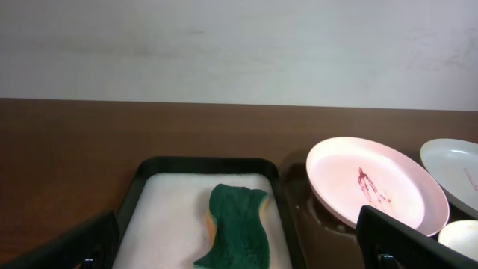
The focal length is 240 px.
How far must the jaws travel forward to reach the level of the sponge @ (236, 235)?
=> 107 mm
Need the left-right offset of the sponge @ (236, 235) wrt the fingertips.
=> 3 mm to the left
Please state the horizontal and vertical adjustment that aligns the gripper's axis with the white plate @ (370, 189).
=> 190 mm to the right, 153 mm down
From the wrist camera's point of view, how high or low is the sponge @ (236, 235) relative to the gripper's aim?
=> 130 mm down
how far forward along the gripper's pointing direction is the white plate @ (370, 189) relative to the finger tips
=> 211 mm
